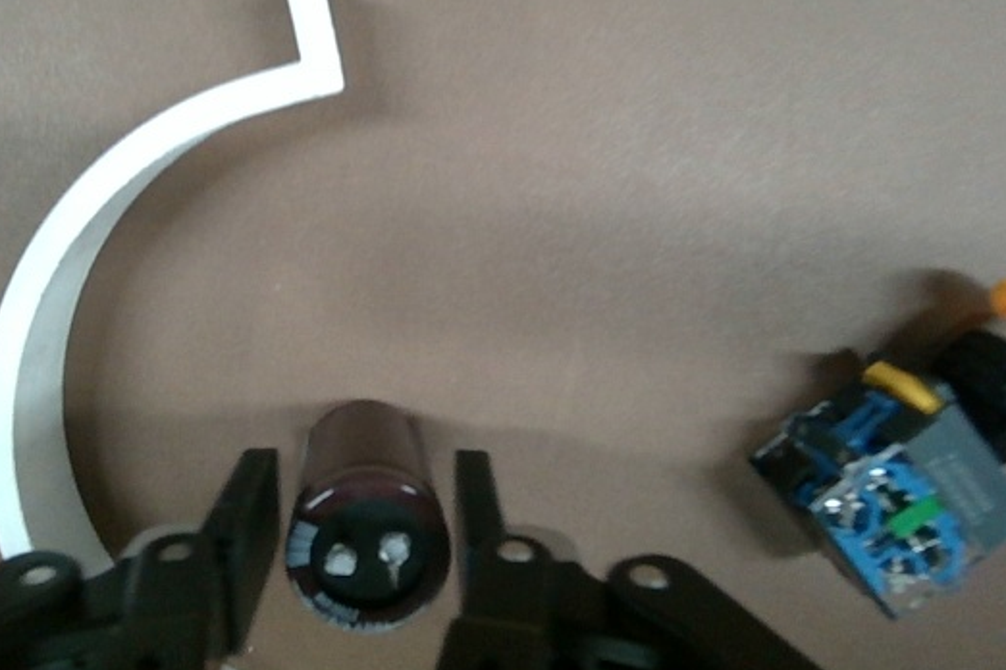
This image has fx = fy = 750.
Q: Can you tell whether the capacitor is broader than 1.2 cm?
A) No
B) Yes
A: B
Q: Could you estimate how far the capacitor is from the camera?
A) 12.7 cm
B) 19.1 cm
C) 28.7 cm
D) 43.0 cm
A: A
